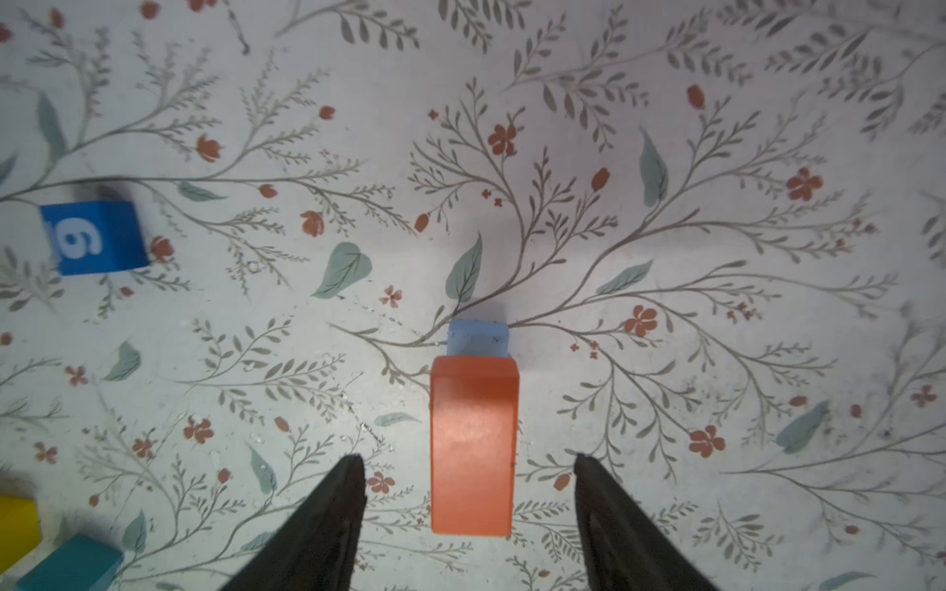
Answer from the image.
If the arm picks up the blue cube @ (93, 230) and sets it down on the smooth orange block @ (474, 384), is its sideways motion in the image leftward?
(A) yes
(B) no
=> B
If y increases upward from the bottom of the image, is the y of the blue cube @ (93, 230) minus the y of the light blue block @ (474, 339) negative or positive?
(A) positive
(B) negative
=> A
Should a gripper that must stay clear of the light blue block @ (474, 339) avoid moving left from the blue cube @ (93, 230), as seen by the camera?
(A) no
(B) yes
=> A
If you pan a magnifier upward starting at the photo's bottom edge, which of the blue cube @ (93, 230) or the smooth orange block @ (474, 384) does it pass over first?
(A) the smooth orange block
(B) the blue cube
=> A
